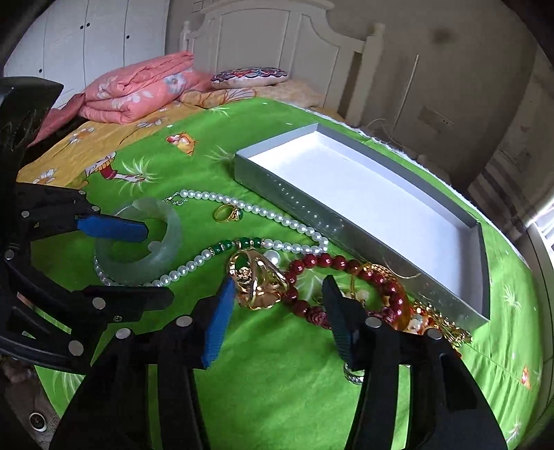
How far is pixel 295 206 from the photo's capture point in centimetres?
18.0

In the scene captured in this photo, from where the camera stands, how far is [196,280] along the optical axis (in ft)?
0.452

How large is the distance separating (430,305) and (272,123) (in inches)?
13.38

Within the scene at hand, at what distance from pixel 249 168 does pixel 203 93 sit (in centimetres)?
92.8

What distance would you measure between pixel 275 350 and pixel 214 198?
139mm

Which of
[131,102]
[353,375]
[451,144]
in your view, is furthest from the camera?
[451,144]

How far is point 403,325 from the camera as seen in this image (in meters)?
0.119

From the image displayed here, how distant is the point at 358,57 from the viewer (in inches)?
27.46

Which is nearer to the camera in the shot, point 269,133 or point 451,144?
point 269,133

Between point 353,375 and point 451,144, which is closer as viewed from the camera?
point 353,375

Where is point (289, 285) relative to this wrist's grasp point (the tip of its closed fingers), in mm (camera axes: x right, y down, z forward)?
(6, 1, 9)

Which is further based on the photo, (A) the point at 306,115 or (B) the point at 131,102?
(B) the point at 131,102

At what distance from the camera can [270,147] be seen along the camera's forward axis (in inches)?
9.14

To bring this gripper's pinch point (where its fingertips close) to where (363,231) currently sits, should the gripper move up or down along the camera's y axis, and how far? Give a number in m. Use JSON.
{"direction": "up", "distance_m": 0.035}

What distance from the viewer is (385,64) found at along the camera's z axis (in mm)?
670

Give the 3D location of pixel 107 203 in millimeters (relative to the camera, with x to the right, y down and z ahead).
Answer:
(-179, -27, 169)

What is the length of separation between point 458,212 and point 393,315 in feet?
0.704

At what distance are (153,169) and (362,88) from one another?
977mm

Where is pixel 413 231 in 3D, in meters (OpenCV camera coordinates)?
(0.150, 0.003, 0.203)

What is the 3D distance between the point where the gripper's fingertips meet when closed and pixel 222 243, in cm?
5.8

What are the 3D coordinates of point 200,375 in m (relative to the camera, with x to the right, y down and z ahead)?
(-0.045, 0.085, 0.097)

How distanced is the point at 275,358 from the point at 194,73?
1309 millimetres

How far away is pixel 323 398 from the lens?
9.6cm

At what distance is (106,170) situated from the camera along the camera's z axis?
0.199 meters

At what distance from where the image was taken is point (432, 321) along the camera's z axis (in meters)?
0.129

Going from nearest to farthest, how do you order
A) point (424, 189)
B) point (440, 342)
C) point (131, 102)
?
point (440, 342), point (424, 189), point (131, 102)

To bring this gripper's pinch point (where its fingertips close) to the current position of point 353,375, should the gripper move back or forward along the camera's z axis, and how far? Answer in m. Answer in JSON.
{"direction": "back", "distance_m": 0.025}
